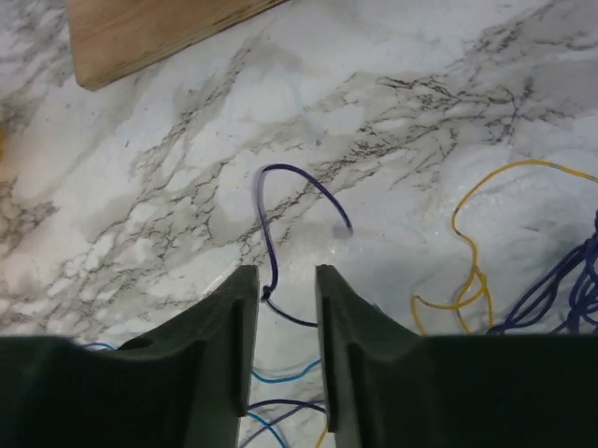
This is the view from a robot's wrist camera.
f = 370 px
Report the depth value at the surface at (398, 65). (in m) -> 0.206 m.
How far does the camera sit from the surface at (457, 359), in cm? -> 3.2 cm.
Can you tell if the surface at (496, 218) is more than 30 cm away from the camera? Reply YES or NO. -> NO.
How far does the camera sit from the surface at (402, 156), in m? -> 0.202 m.
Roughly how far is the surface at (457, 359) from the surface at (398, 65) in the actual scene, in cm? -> 20.6 cm.
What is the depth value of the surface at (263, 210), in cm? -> 22.7 cm.
